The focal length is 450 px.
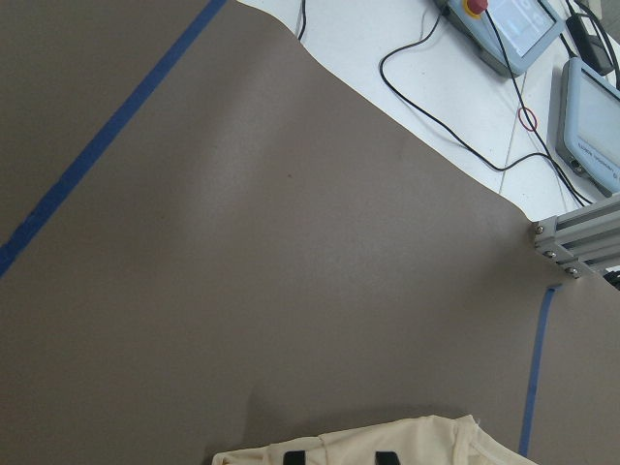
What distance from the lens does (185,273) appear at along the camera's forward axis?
0.957 feet

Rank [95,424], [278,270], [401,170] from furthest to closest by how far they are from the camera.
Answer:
[401,170]
[278,270]
[95,424]

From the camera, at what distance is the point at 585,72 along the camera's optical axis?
0.79 meters

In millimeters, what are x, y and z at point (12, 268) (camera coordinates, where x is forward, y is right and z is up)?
(249, -166, -19)

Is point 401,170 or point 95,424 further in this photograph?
point 401,170

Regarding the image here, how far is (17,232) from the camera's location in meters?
0.26

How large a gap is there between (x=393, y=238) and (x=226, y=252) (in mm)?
145

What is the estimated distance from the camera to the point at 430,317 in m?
0.37

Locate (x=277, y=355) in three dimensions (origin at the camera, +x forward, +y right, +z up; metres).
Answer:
(0.303, -0.022, -0.081)

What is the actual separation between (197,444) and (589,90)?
2.765 feet

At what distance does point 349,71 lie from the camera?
563 mm

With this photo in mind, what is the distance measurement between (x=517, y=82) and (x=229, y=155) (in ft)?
1.94

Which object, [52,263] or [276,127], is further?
[276,127]

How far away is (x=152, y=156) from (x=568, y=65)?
0.79m

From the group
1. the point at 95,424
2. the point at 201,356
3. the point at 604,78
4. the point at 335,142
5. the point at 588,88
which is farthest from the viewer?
the point at 604,78

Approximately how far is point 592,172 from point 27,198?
751 mm

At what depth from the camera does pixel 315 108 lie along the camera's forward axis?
0.38m

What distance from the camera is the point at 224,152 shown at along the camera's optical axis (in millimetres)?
331

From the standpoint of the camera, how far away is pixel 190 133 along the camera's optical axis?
323mm

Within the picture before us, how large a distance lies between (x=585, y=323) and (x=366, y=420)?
0.921 ft

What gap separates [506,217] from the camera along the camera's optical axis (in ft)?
1.48

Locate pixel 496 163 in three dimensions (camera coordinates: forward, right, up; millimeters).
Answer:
(640, 264, 102)

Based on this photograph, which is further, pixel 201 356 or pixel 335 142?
pixel 335 142
